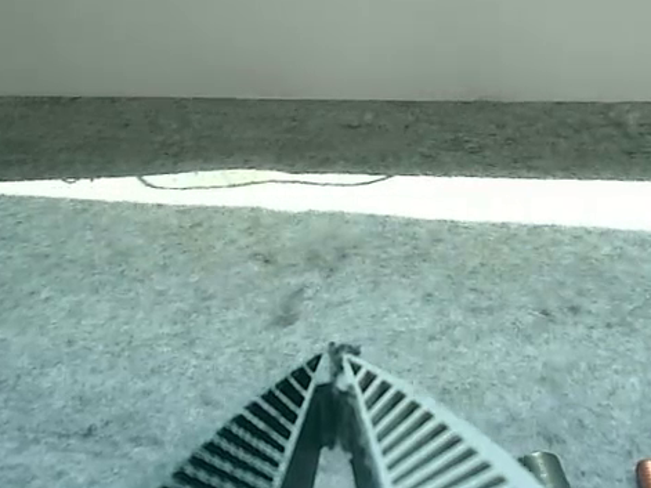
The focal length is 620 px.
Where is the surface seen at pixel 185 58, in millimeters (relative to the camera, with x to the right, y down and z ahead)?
(-101, -134, 467)

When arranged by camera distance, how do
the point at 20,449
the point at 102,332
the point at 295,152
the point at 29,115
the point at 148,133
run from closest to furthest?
the point at 20,449
the point at 102,332
the point at 295,152
the point at 148,133
the point at 29,115

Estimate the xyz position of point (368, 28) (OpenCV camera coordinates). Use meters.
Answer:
(0.030, -0.148, 0.432)

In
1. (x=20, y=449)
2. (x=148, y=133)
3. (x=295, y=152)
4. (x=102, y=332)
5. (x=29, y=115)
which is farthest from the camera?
(x=29, y=115)

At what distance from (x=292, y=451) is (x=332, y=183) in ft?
0.943

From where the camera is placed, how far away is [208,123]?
447 millimetres

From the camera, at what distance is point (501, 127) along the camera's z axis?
1.367ft

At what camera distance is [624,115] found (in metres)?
0.416

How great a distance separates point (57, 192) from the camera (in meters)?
0.391

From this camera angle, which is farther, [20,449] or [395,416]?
[20,449]

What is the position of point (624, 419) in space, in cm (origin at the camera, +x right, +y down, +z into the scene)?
(11.5, 6.8, 23.2)

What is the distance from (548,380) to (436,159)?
7.10 inches

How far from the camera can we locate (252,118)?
17.72 inches

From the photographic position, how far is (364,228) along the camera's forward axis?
0.340 metres

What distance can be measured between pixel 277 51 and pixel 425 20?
0.350 ft

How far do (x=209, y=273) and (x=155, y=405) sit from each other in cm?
8.2

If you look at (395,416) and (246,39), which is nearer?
(395,416)

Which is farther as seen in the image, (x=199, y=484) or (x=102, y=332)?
(x=102, y=332)

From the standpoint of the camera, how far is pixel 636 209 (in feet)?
1.100

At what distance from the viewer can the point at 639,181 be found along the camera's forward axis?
1.164 feet

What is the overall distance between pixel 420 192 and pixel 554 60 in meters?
0.153

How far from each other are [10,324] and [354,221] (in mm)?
176

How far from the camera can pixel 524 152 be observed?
390 millimetres
